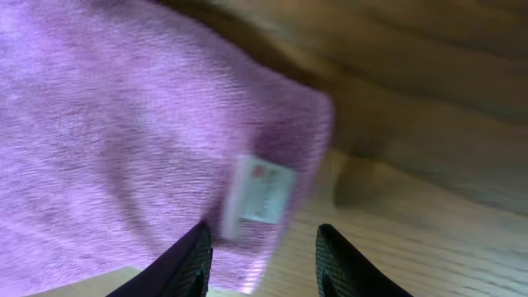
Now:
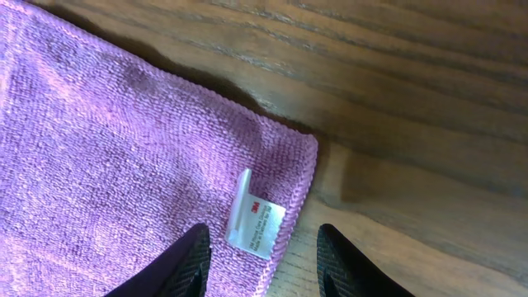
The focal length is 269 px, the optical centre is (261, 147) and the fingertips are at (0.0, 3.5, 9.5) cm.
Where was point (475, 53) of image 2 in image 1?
out of view
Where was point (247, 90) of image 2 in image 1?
[247, 11]
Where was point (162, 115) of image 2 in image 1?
[136, 45]
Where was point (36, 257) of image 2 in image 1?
[2, 227]
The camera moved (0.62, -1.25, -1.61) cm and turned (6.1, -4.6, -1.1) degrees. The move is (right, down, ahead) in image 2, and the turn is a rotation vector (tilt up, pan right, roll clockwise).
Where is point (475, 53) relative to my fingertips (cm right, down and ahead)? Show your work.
Match in image 1: out of view, so can't triangulate
Estimated depth ≈ 8.5 cm
Right of the camera = (x - centre x) · depth / focal length = (475 - 261) · 8.5 / 269 = 6.8 cm
Down from the camera = (y - centre y) · depth / focal length = (53 - 147) · 8.5 / 269 = -3.0 cm
From the fingertips = (right, down, depth) - fingertips = (6.8, -3.0, 8.5) - (0.0, 3.5, 9.5) = (6.8, -6.5, -1.0) cm
Between the fingers? no
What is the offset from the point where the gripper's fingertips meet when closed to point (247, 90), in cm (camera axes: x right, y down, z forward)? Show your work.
Match in image 1: (247, 11)
Lens distortion: small
Without the rotation = (247, 11) rotated by (-6.1, 4.6, 1.1) degrees = (271, 45)
Shift in y = 45 - 90 = -45 px
Pixels from centre = 45 - 147 = -102 px
Depth = (focal length · move down - pixels from centre · move ahead) / shift = (269 · (-1.25) - (-102) · (-1.61)) / (-45) = (-336.25 - 164.22) / (-45) = -500.47 / (-45) = 11.1 cm
Right of the camera = (x - centre x) · depth / focal length = (247 - 261) · 11.1 / 269 = -0.6 cm
Down from the camera = (y - centre y) · depth / focal length = (90 - 147) · 11.1 / 269 = -2.4 cm
From the fingertips = (right, down, depth) - fingertips = (-0.6, -2.4, 11.1) - (0.0, 3.5, 9.5) = (-0.6, -5.9, 1.6) cm
Between the fingers? no
